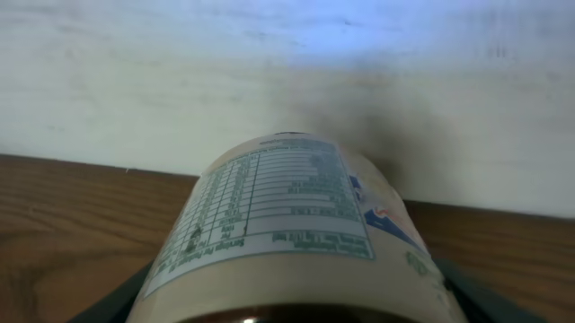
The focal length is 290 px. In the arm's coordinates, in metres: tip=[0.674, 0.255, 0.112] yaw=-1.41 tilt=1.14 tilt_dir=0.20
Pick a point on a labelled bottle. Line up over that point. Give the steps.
Labelled bottle: at (287, 215)
Spot straight below the gripper: (284, 267)
Gap right in the image ~ 0.004 m
Gap up in the image ~ -0.003 m
Image right, in the arm's axes = (cos(yaw), sin(yaw)) = (cos(-1.41), sin(-1.41)) = (0.160, -0.987)
Image up, in the arm's axes = (-sin(yaw), cos(yaw)) = (0.987, 0.160)
Move = gap right * image right + gap up * image up = 0.004 * (0.160, -0.987) + (-0.003) * (0.987, 0.160) = (-0.002, -0.004) m
New position = tip + move = (0.674, 0.255) + (-0.002, -0.004) = (0.672, 0.251) m
Length of the move = sqrt((-0.002)**2 + (-0.004)**2) = 0.004 m
Lined up already (within 0.02 m)? 0.004 < 0.02, so yes
